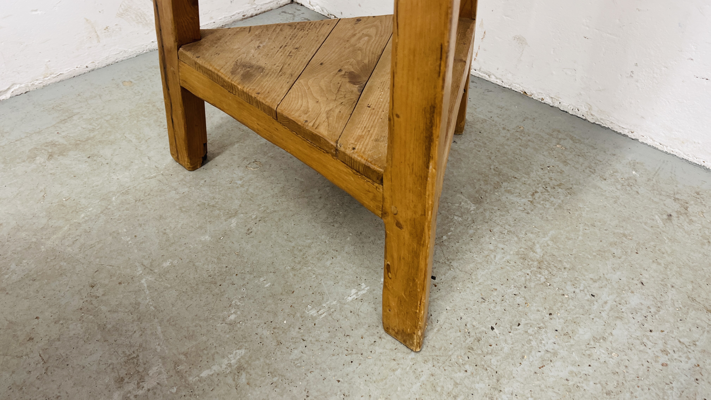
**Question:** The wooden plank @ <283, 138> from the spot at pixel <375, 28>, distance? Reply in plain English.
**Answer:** Around 30.8 centimetres.

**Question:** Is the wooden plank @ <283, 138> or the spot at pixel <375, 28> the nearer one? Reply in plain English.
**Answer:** Closer: the wooden plank @ <283, 138>

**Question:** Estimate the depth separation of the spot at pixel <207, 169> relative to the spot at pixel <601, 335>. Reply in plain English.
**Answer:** Estimated 30.3 centimetres.

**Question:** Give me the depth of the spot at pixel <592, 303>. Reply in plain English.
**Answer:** Its depth is about 97.0 centimetres.

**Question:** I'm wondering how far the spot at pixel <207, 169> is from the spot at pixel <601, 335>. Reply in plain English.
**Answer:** They're about 79.4 centimetres apart.

